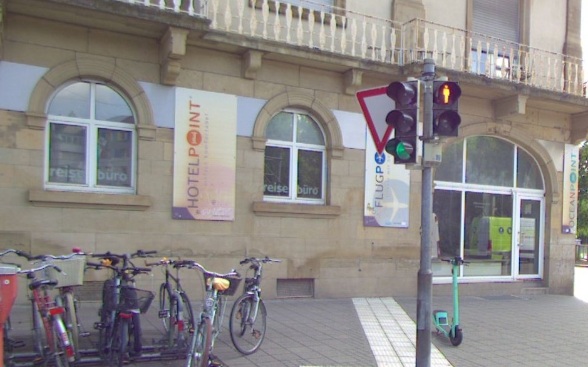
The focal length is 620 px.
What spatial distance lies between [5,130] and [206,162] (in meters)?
3.06

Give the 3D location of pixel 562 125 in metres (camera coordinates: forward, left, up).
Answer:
(15.13, -6.84, 1.47)

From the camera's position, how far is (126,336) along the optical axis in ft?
22.4

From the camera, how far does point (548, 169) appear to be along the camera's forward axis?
14878mm

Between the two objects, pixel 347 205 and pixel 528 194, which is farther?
pixel 528 194

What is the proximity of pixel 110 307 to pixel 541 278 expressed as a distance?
12013mm

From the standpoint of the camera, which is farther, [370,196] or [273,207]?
[370,196]

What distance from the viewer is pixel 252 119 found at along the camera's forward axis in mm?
11798

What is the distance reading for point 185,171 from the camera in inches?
445

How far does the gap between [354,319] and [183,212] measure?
3.69 meters

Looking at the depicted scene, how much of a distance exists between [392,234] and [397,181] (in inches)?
43.1

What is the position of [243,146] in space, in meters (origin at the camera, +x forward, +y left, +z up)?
(11.77, 0.90, 0.64)

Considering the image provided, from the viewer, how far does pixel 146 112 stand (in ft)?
36.4

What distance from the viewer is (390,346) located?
755 cm

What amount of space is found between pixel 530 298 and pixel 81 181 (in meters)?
9.10

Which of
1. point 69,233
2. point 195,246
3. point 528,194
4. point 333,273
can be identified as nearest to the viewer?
point 69,233

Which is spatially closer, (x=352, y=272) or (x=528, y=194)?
(x=352, y=272)

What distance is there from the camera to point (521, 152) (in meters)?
15.1

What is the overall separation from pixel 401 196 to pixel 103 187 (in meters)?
5.82

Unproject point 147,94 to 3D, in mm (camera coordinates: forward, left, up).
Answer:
(11179, 2442, 1435)

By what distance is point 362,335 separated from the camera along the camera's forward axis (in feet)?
26.7

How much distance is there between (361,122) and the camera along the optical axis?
21.9 ft

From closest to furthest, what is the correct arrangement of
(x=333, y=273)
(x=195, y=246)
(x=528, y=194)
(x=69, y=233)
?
(x=69, y=233), (x=195, y=246), (x=333, y=273), (x=528, y=194)
